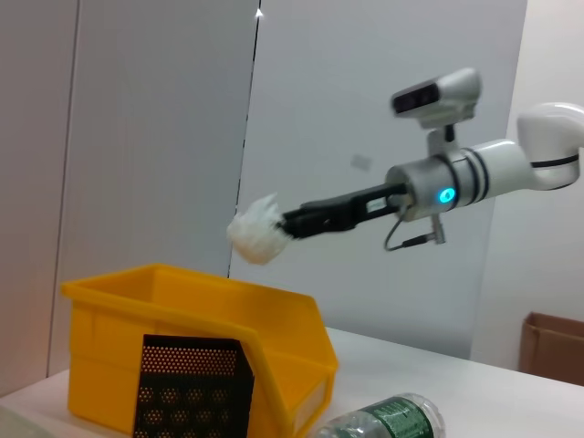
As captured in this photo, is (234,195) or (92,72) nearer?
(92,72)

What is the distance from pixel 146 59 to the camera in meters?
0.641

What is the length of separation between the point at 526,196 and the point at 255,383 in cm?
238.6

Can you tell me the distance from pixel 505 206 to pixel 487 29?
189.0cm

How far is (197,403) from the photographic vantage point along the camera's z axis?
35.1 cm

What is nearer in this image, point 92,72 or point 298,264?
point 92,72

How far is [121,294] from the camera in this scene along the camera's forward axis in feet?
1.767

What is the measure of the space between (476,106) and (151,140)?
1.539 feet

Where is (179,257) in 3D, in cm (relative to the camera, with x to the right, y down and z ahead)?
(-14.9, 5.0, 77.9)

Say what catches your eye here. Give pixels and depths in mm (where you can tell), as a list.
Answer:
- paper ball (257,233)
- cardboard box (552,345): 2346 mm

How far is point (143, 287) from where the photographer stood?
572 mm

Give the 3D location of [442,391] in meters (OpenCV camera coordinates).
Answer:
(0.184, 0.201, 0.662)

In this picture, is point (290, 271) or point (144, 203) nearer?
point (144, 203)

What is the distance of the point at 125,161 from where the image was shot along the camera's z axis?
631mm

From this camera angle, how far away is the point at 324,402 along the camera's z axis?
0.511m

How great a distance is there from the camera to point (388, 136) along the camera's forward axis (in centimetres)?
85.5

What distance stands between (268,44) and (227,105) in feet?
0.447

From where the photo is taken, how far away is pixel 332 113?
2.881ft
